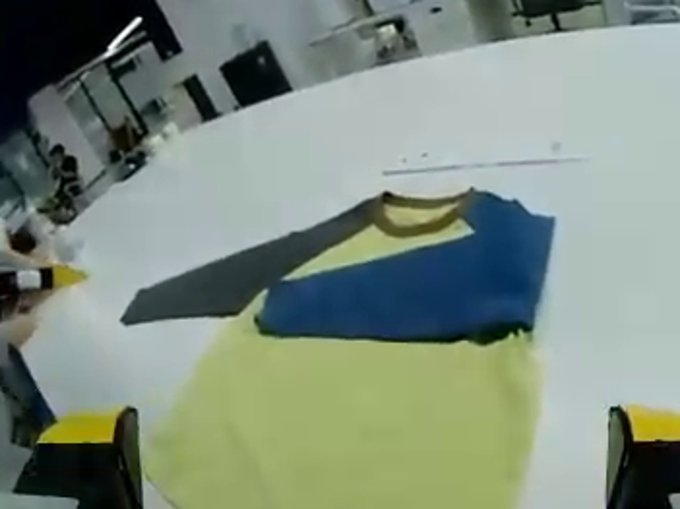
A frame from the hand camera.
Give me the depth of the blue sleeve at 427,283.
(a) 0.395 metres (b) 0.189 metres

a

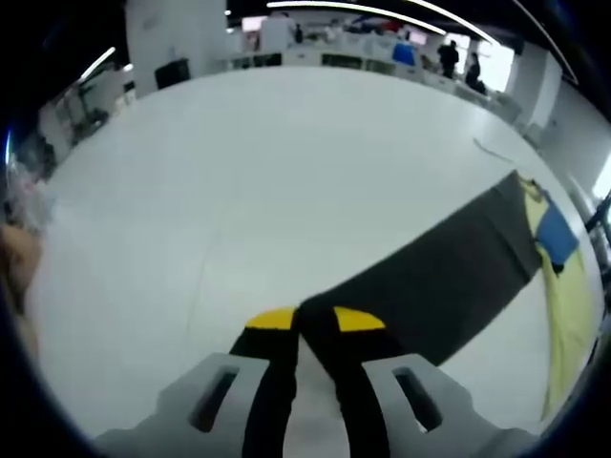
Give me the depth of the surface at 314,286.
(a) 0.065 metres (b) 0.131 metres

b

